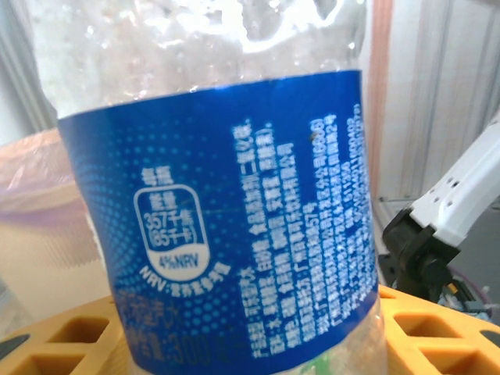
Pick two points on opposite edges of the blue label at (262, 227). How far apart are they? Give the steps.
Real size ~ 5.1 cm
Endpoints: (104, 250), (370, 212)
Apparent size = sqrt((370 - 104)**2 + (250 - 212)**2) = 269 px
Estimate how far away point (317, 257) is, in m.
0.05
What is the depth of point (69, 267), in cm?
35.0
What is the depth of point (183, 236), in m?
0.05
